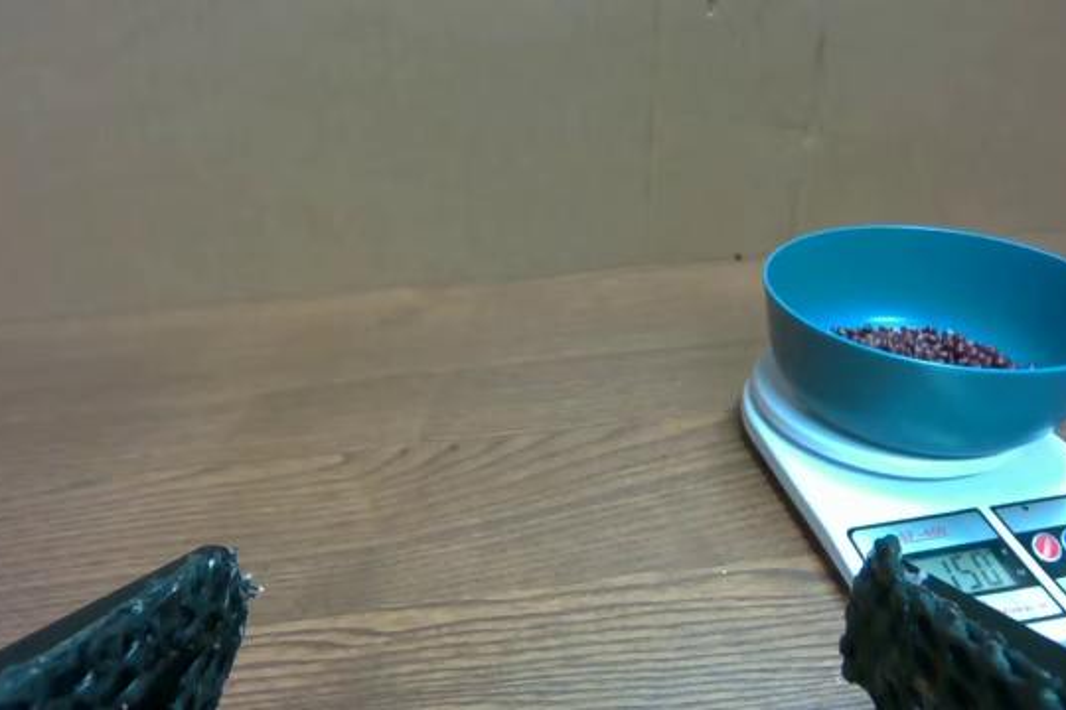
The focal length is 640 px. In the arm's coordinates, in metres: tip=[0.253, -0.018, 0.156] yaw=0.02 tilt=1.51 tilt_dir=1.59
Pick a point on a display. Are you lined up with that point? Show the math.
Display: at (970, 568)
Spot straight below the gripper: below the image
Offset right in the image ≈ 0.177 m
Offset up in the image ≈ 0.129 m
Image right, in the arm's axes = (cos(yaw), sin(yaw)) = (cos(0.02), sin(0.02)) = (1.000, 0.020)
Image up, in the arm's axes = (-sin(yaw), cos(yaw)) = (-0.020, 1.000)
Move = offset right × image right + offset up × image up = 0.177 × (1.000, 0.020) + 0.129 × (-0.020, 1.000) = (0.174, 0.133) m
New position = tip + move = (0.253, -0.018) + (0.174, 0.133) = (0.427, 0.115) m
Distance to move = √(0.174² + 0.133²) = 0.219 m
Lined up (within 0.02 m)? 0.219 ≥ 0.02, so no
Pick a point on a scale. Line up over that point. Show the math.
Scale: at (1017, 523)
Spot straight below the gripper: below the image
Offset right in the image ≈ 0.209 m
Offset up in the image ≈ 0.151 m
Image right, in the arm's axes = (cos(yaw), sin(yaw)) = (cos(0.02), sin(0.02)) = (1.000, 0.020)
Image up, in the arm's axes = (-sin(yaw), cos(yaw)) = (-0.020, 1.000)
Move = offset right × image right + offset up × image up = 0.209 × (1.000, 0.020) + 0.151 × (-0.020, 1.000) = (0.206, 0.155) m
New position = tip + move = (0.253, -0.018) + (0.206, 0.155) = (0.459, 0.137) m
Distance to move = √(0.206² + 0.155²) = 0.258 m
Lined up already (within 0.02 m)? 0.258 ≥ 0.02, so no
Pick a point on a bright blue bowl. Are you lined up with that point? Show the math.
Bright blue bowl: at (978, 284)
Spot straight below the gripper: below the image
Offset right in the image ≈ 0.249 m
Offset up in the image ≈ 0.284 m
Image right, in the arm's axes = (cos(yaw), sin(yaw)) = (cos(0.02), sin(0.02)) = (1.000, 0.020)
Image up, in the arm's axes = (-sin(yaw), cos(yaw)) = (-0.020, 1.000)
Move = offset right × image right + offset up × image up = 0.249 × (1.000, 0.020) + 0.284 × (-0.020, 1.000) = (0.243, 0.289) m
New position = tip + move = (0.253, -0.018) + (0.243, 0.289) = (0.496, 0.271) m
Distance to move = √(0.243² + 0.289²) = 0.378 m
Lined up (within 0.02 m)? 0.378 ≥ 0.02, so no
